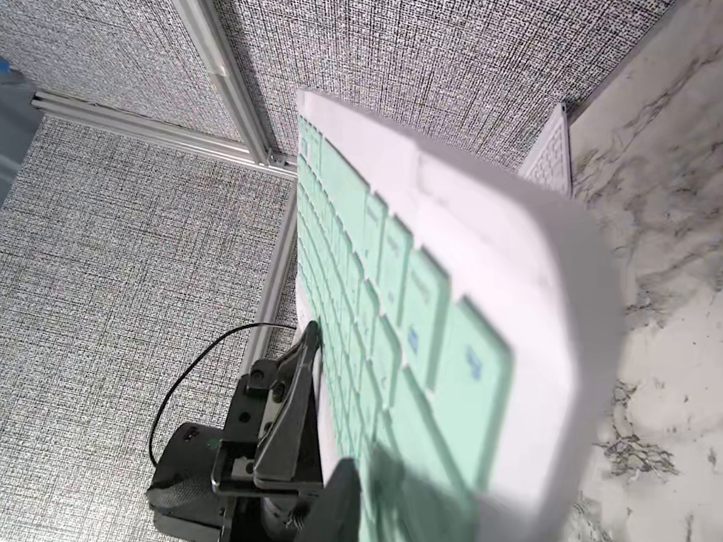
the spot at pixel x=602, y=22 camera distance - 35.4 centimetres
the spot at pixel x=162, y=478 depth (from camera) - 28.3 centimetres
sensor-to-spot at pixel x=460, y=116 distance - 57.7 centimetres
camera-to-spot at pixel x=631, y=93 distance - 34.9 centimetres
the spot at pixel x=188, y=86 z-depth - 76.7 centimetres
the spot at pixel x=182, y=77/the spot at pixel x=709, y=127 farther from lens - the spot at pixel x=182, y=77
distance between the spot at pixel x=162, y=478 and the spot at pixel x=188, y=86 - 67.9 centimetres
